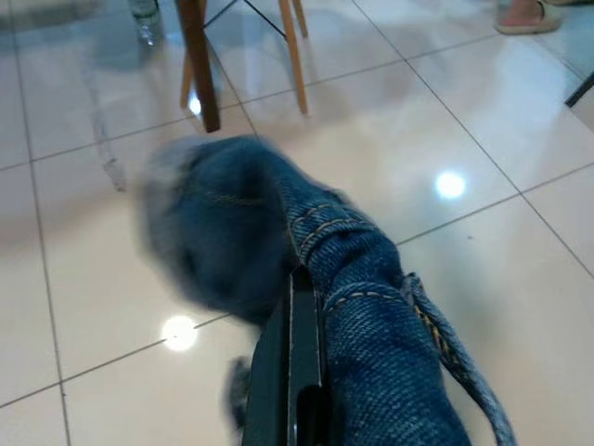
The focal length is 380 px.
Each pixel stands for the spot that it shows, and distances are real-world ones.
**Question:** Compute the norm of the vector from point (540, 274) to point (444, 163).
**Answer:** 36.5 centimetres

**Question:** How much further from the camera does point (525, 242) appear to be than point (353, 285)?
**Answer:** 86.4 centimetres

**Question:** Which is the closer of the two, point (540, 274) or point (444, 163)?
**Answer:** Point (540, 274)

